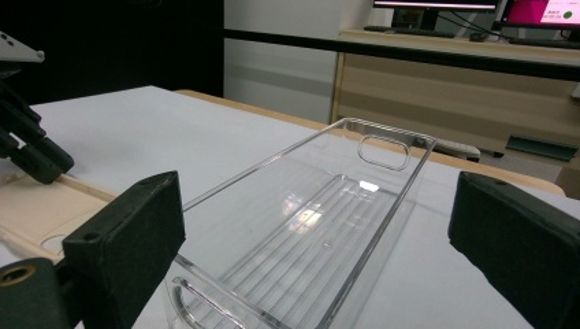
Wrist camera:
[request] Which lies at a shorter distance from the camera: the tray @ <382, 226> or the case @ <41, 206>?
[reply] The tray
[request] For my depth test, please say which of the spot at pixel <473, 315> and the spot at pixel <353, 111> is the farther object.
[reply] The spot at pixel <353, 111>
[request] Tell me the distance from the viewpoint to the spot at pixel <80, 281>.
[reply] Around 5.9 cm
